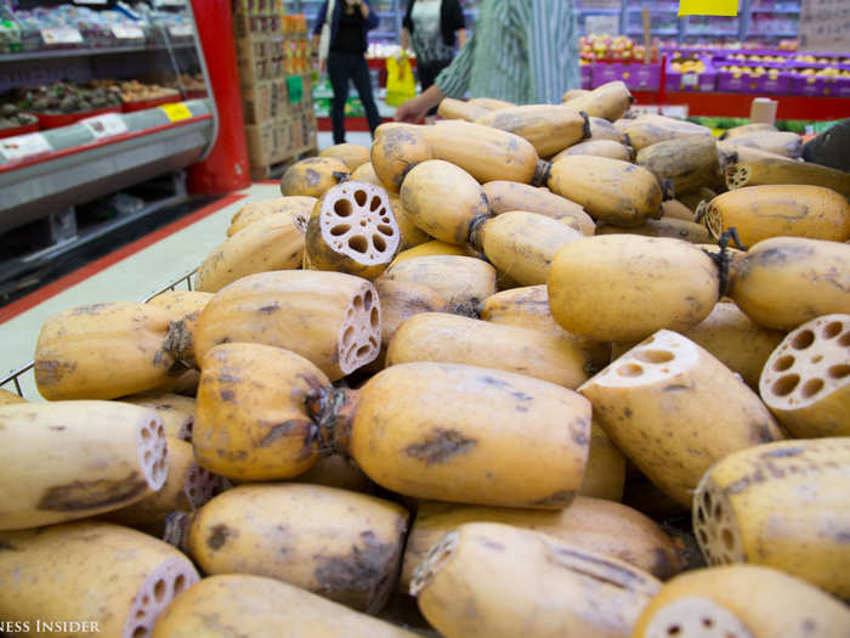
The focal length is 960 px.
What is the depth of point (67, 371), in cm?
71.3
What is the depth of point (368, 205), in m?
0.79
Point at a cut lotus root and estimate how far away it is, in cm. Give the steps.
Pixel: (651, 361)
Opposite edges: (596, 382), (693, 345)
Size in pixels = √((693 - 596)² + (382 - 345)²) = 104 px
Actual size ≈ 6.5 cm
Depth = focal length · actual size / size in pixels = 960 · 6.5 / 104 = 60.0 cm
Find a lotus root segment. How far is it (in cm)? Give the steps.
Pixel: (676, 411)
Opposite edges: (591, 379), (781, 438)
Size in pixels = √((781 - 591)² + (438 - 379)²) = 199 px
Actual size ≈ 12.0 cm
Depth = focal length · actual size / size in pixels = 960 · 12.0 / 199 = 57.9 cm
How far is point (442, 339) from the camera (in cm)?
67.7
